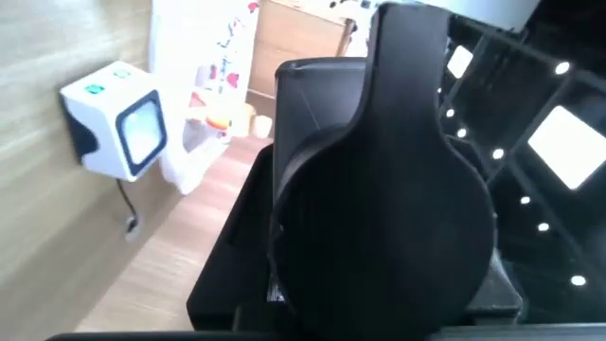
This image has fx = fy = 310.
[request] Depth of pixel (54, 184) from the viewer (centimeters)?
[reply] 33.3 cm
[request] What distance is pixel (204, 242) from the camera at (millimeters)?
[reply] 650 mm
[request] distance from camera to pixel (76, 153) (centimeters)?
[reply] 34.9 cm
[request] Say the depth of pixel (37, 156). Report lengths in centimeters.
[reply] 30.0 cm
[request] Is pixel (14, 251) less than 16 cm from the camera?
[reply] No
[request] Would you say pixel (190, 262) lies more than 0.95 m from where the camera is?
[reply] No
